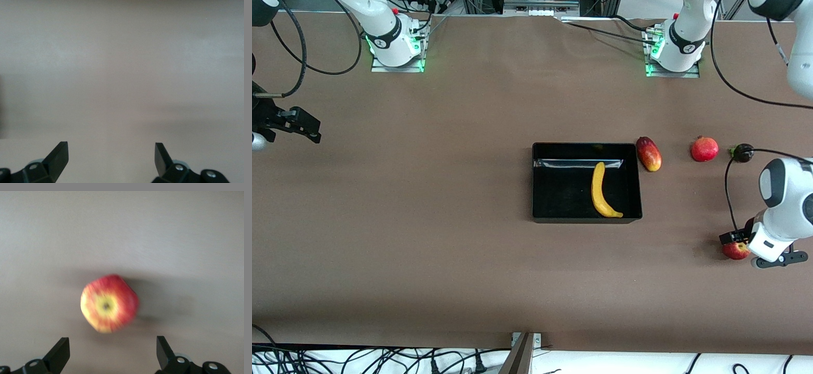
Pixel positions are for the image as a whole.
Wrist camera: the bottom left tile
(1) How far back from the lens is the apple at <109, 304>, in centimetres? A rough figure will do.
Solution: About 16 cm
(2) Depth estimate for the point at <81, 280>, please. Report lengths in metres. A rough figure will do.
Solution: About 0.22 m
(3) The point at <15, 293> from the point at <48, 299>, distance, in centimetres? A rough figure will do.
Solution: About 6 cm
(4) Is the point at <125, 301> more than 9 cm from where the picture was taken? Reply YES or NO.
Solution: YES
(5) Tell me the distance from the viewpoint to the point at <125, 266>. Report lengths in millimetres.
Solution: About 216 mm
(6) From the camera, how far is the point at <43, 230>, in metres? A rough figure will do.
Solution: About 0.22 m
